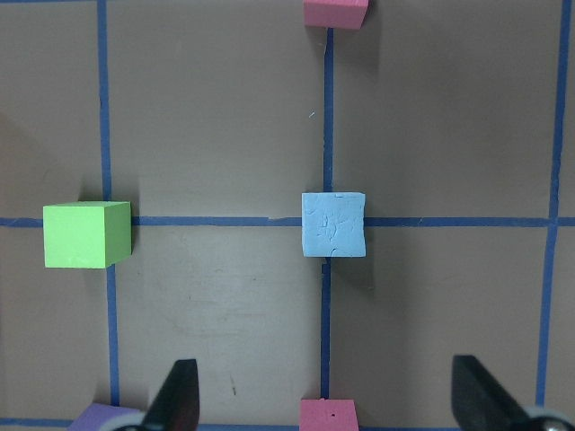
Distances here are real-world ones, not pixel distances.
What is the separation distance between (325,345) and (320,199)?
17.7 cm

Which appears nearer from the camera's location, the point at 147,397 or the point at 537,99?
the point at 537,99

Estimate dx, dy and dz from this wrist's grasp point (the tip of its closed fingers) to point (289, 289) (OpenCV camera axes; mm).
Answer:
(-13, 23, 303)

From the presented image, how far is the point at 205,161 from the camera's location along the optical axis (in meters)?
0.453

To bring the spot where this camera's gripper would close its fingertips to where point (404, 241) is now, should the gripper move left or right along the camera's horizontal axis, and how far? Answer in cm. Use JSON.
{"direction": "right", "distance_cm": 11.3}

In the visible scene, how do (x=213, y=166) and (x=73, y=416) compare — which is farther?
(x=73, y=416)

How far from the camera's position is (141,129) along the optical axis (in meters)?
0.452

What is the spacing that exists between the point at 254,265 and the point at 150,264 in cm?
11.7

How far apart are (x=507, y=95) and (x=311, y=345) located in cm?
34.1

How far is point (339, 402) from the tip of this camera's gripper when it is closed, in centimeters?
34.2

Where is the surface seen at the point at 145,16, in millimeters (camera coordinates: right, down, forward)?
(-152, -213, 441)

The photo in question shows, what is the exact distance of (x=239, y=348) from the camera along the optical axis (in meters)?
0.471

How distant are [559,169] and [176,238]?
0.419 metres

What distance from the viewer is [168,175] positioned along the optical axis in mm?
456

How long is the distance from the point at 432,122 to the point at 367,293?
0.646 feet

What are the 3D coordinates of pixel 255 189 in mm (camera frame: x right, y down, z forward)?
(-37, -31, 454)

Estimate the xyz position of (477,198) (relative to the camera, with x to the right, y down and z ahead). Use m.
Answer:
(0.201, -0.020, 0.447)

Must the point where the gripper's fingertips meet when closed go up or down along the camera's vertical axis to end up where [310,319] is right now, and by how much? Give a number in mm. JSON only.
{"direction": "down", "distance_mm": 57}

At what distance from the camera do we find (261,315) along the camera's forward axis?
0.467m

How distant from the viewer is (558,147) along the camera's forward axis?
439 millimetres

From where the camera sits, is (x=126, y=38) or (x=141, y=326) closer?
(x=126, y=38)

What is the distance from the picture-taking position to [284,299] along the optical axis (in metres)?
0.464

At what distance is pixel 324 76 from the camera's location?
1.446 ft

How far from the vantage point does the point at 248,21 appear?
0.438 m
